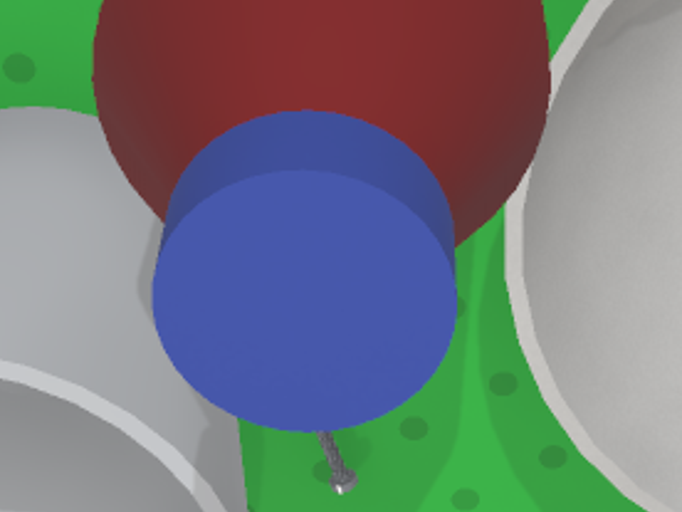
Work out how far the bottle at (322, 80) is from the camera's viewpoint. Answer in centimeters. Leave out the unit. Answer: 21.5
depth from camera for the bolt at (337, 466)
Answer in centimeters. Leave out the unit. Answer: 41.5
I want to know how far the point at (292, 77) is from the camera. Answer in centimeters. Leave out the unit. Answer: 21.5
How far into the scene is the point at (112, 493), counting from the camera? Answer in centimeters. Leave out the unit. Answer: 38.3
Estimate the camera's range to the point at (653, 13). Answer in centimeters. Leave out the unit. Answer: 34.9
